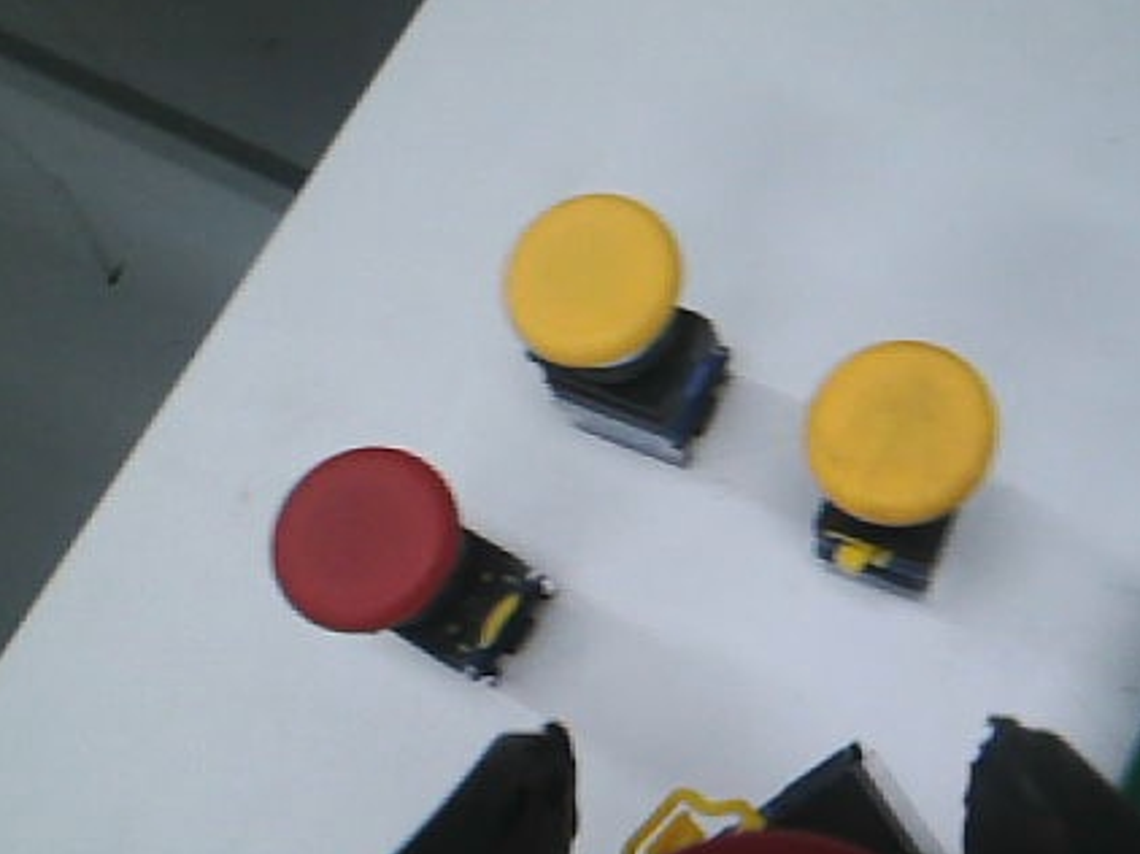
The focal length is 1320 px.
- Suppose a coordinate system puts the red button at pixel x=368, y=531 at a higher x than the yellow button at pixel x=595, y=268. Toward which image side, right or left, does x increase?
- Left.
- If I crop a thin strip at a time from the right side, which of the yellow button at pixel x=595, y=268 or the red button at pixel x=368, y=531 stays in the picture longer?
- The red button.
